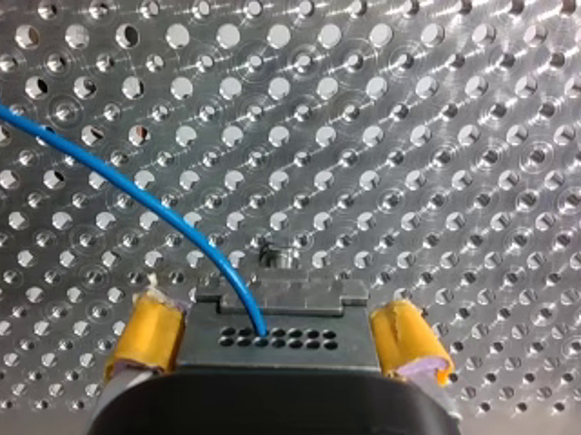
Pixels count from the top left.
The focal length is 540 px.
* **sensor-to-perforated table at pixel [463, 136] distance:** 23.6 centimeters
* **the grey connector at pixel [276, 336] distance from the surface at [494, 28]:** 16.8 centimeters
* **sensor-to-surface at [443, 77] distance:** 22.6 centimeters
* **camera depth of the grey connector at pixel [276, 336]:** 10.9 centimeters
